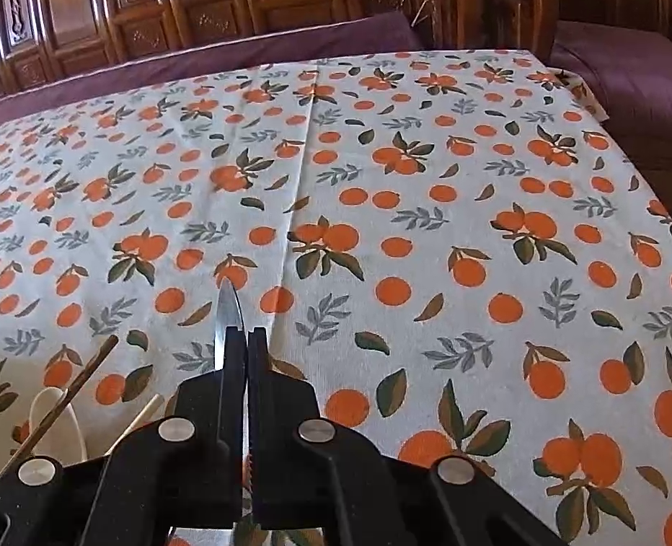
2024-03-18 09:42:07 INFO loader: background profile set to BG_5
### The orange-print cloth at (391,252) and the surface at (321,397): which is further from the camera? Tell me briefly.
That would be the orange-print cloth at (391,252).

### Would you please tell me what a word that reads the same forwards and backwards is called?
A palindrome.

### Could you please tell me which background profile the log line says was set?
BG_5

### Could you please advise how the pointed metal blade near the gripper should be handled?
Keep it firmly gripped and point its tip away from people.

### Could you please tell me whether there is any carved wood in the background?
Yes, there is.

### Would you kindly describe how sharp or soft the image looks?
Slightly soft, but mostly clear.

